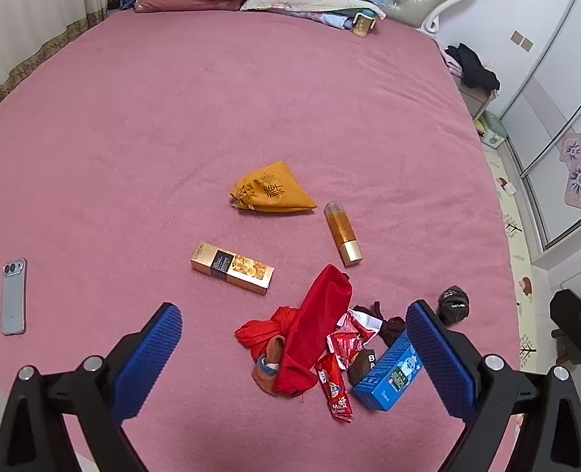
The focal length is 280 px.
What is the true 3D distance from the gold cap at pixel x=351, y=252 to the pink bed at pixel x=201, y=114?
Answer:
About 47.4 cm
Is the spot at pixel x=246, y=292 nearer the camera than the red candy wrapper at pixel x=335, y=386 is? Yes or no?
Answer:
No
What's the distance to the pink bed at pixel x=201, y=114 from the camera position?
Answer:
About 60.9 cm
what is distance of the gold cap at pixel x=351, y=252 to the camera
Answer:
About 46.7 cm
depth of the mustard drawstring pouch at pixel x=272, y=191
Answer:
About 47.8 cm
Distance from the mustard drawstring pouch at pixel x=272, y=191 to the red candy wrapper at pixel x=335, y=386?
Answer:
About 32.9 cm
